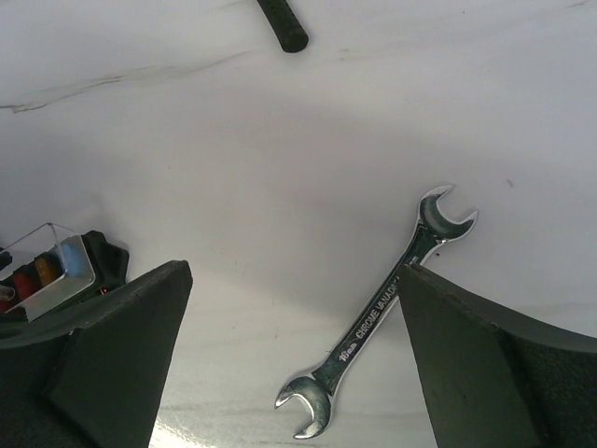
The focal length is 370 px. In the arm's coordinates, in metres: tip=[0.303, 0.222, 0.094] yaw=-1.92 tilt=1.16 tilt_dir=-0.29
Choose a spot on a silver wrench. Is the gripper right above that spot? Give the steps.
Silver wrench: pixel (313, 386)
Going straight down, the gripper lands at: (310, 291)
Gap right in the image: about 0.001 m
Gap up in the image: about -0.055 m
Image right, in the arm's axes = (cos(yaw), sin(yaw)) = (cos(-1.92), sin(-1.92)) = (-0.342, -0.940)
Image up, in the arm's axes = (-sin(yaw), cos(yaw)) = (0.940, -0.342)
Move = gap right * image right + gap up * image up = 0.001 * (-0.342, -0.940) + (-0.055) * (0.940, -0.342) = (-0.052, 0.018) m
Goal = tip + move = (0.303, 0.222) + (-0.052, 0.018) = (0.251, 0.240) m
Length of the move = sqrt((-0.052)^2 + 0.018^2) = 0.055 m
Lined up (within 0.02 m)? 0.055 >= 0.02, so no
